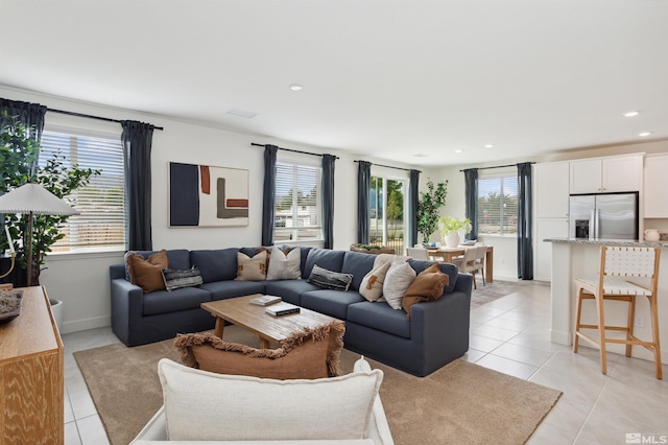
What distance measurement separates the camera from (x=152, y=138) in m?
4.51

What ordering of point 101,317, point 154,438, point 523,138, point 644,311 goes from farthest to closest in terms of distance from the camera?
point 523,138
point 101,317
point 644,311
point 154,438

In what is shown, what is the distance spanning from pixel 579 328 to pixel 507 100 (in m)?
2.47

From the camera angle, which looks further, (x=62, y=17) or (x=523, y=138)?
(x=523, y=138)

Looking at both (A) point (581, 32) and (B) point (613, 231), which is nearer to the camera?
(A) point (581, 32)

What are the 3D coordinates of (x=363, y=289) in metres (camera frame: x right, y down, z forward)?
(0.31, 0.70, 3.65)

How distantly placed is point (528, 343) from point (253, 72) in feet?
12.5

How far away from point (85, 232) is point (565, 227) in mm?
7709

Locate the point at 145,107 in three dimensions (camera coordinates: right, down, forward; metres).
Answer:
(-2.24, -1.37, 4.18)

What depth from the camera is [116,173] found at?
14.1 ft

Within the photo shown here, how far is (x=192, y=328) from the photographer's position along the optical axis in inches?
154

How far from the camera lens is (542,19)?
231cm

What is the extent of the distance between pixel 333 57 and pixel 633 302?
11.1 ft

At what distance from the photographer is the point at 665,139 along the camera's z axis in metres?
5.81

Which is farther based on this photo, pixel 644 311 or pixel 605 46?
pixel 644 311

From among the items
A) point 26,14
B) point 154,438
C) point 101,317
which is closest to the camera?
point 154,438

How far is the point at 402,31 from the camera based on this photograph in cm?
248

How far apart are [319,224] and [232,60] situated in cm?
390

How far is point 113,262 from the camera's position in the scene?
4.25 metres

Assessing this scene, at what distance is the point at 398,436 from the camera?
82.4 inches

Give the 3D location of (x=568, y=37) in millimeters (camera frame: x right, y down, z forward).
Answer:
(1684, -1331, 2531)

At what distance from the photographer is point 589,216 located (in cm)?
620

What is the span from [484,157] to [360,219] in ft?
9.81
